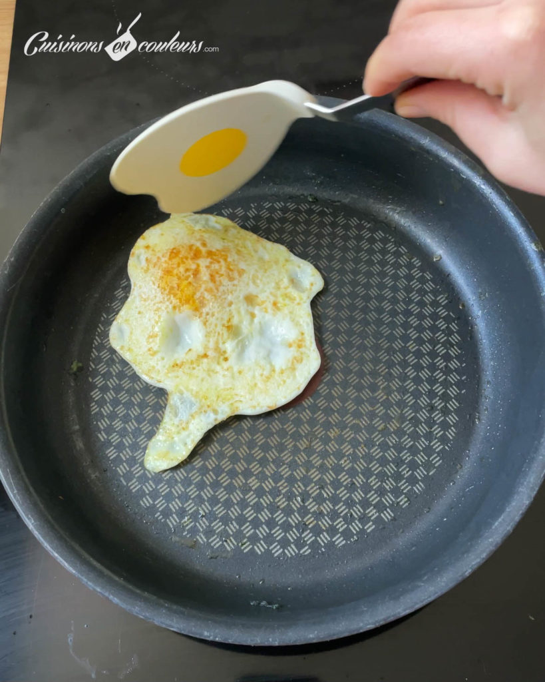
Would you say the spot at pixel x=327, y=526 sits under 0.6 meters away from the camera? Yes.
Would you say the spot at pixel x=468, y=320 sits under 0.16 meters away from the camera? No.
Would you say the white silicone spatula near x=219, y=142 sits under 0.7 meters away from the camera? Yes.
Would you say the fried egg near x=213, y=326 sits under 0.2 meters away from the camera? No.
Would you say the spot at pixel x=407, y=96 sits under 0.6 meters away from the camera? Yes.
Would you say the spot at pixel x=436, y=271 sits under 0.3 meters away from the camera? No.
